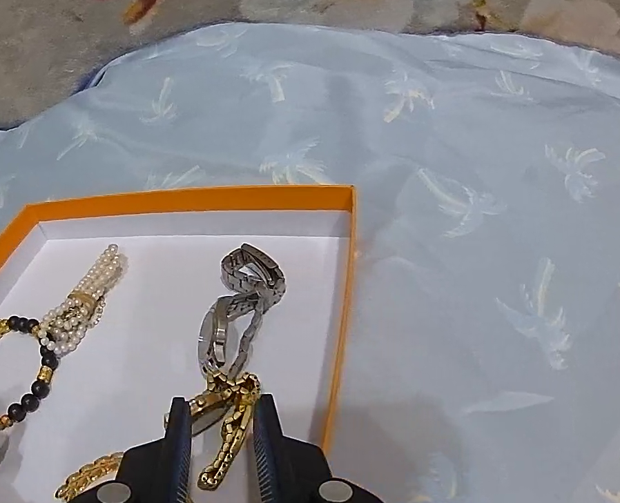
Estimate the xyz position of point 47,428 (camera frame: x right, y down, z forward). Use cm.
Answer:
(-11.1, 7.5, 14.6)

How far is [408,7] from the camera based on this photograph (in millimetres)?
322

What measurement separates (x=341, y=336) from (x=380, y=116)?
6.68 inches

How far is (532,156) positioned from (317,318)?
0.17 metres

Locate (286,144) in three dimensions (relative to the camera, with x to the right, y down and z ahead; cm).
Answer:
(-1.3, -6.7, 26.2)

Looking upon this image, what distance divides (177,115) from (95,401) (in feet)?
0.71

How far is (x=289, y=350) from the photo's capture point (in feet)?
0.56

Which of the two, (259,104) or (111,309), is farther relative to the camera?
(259,104)

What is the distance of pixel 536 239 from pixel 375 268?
87 mm

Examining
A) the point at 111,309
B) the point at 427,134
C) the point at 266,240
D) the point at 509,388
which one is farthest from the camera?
the point at 427,134

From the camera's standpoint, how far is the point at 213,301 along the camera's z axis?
19.4 centimetres

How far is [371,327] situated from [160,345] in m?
0.09

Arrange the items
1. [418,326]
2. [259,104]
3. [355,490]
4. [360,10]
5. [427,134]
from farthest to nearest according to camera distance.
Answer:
[360,10], [259,104], [427,134], [418,326], [355,490]

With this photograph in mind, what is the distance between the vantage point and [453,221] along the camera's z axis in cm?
21.4

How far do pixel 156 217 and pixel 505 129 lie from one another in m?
0.22

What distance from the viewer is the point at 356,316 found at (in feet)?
0.59

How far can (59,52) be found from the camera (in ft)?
1.14

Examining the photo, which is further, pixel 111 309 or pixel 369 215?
pixel 369 215

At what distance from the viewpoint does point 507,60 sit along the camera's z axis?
30.1 centimetres

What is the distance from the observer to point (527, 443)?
0.13 meters

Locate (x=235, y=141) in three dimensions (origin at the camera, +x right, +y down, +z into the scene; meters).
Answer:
(-0.046, -0.073, 0.271)

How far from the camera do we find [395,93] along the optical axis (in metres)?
0.27

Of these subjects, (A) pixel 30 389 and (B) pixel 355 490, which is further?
(A) pixel 30 389
